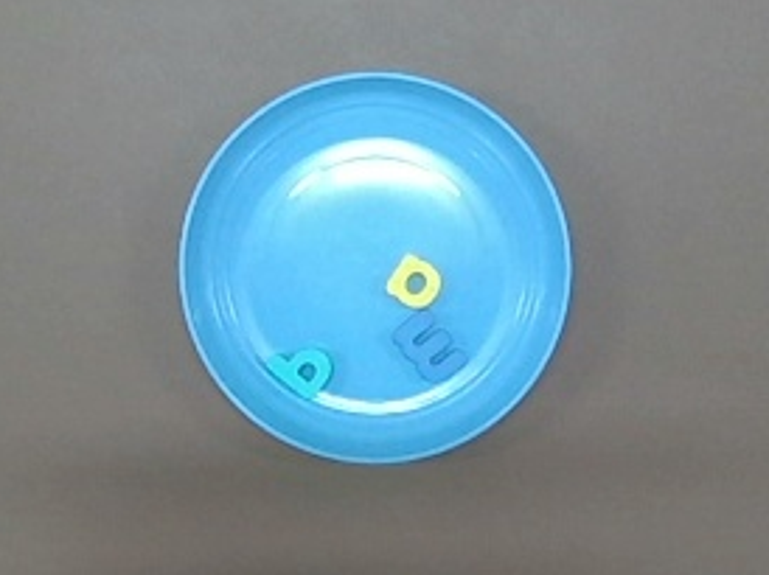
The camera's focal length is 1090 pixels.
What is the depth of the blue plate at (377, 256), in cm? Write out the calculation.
Actual size ≈ 19.6 cm
Opposite edges: (374, 74), (374, 461)
Size in the image = 461 − 74 = 387 px
Depth = focal length × actual size / size in the image = 1090 × 19.6 / 387 = 55.2 cm
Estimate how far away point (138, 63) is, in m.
0.561
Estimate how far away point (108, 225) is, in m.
0.572
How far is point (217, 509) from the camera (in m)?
0.591
